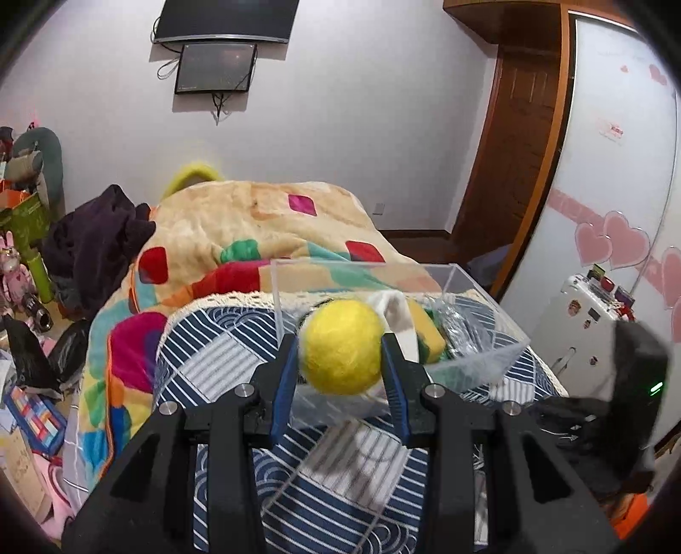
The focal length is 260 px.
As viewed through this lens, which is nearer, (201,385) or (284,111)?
(201,385)

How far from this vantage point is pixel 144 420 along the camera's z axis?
0.863 ft

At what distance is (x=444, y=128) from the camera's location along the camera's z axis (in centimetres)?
175.1

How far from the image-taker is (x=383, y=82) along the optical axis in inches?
53.33

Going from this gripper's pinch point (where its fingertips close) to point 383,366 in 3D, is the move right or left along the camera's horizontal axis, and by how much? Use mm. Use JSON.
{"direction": "right", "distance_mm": 18}

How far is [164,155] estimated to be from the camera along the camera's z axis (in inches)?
42.26

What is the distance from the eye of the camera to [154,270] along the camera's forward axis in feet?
1.590

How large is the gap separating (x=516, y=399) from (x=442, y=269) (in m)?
0.209

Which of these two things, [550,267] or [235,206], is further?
[550,267]

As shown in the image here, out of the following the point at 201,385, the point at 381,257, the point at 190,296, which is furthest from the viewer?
the point at 381,257

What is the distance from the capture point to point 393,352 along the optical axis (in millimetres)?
103

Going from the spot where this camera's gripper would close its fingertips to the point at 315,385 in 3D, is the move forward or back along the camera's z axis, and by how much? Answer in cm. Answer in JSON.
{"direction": "back", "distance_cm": 1.9}

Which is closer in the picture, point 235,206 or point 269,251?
point 269,251

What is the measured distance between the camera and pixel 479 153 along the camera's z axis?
1.882 meters

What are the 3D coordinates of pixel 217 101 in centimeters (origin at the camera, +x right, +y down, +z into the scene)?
(-65.3, -91.9, 104.2)

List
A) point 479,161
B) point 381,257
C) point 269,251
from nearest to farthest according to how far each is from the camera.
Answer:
point 269,251
point 381,257
point 479,161

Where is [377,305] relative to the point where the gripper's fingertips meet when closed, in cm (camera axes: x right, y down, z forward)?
(2.8, -1.1, 7.3)

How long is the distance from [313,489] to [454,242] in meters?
2.478

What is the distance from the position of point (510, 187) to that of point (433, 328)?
203.7 centimetres

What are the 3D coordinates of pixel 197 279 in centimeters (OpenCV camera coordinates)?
(-32.6, 0.8, 53.2)

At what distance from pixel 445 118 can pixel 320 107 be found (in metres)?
1.059

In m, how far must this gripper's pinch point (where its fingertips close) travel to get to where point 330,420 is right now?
0.110

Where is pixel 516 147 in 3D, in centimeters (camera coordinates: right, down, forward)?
(137.4, -100.6, 154.1)

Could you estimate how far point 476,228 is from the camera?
206.7cm

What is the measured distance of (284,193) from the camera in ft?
2.543

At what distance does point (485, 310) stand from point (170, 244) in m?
0.635

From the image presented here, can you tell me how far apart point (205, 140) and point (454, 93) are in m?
1.851
